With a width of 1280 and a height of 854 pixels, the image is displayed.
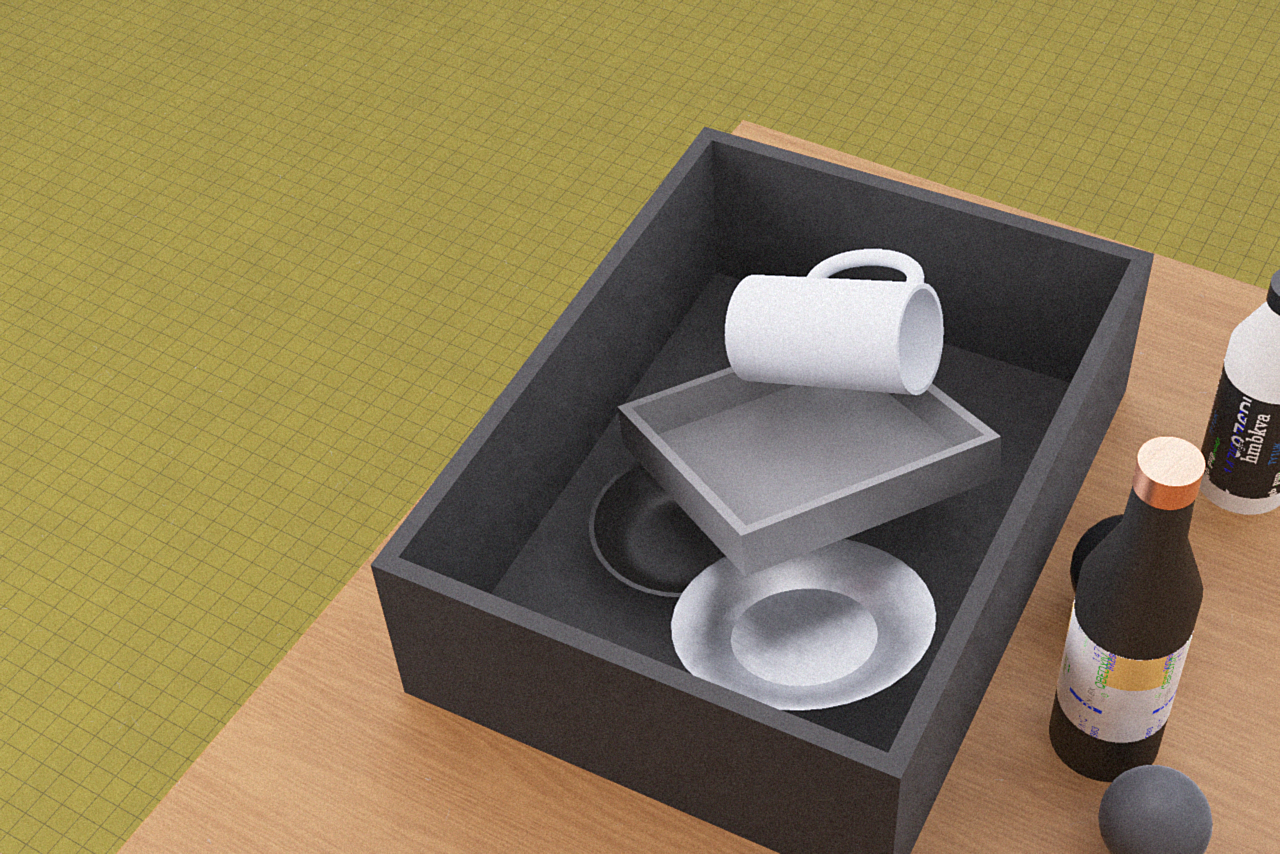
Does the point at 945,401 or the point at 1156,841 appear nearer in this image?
the point at 1156,841

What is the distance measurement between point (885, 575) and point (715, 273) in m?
0.31

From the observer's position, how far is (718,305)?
1249 mm

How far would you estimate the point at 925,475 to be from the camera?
1.04 meters

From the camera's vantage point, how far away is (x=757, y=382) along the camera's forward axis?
1.16 meters

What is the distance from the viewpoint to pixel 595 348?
3.672 ft

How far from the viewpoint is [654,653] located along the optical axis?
1.06m

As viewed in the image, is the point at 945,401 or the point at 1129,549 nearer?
the point at 1129,549

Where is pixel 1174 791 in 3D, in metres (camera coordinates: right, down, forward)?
(0.269, 0.184, 0.919)

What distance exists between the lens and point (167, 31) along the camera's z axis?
2542mm

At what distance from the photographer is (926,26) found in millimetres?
2454

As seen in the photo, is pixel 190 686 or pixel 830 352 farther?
pixel 190 686

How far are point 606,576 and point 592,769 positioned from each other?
135mm

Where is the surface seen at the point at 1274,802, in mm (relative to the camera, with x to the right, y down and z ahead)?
(339, 201, 975)

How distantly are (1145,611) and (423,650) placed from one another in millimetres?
385

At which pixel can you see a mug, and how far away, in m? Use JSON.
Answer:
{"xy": [838, 328], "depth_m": 1.065}

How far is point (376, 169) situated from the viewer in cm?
231.5

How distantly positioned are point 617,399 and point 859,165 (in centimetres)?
29.8

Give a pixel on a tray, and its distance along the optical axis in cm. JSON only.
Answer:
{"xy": [802, 459], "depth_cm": 110.2}
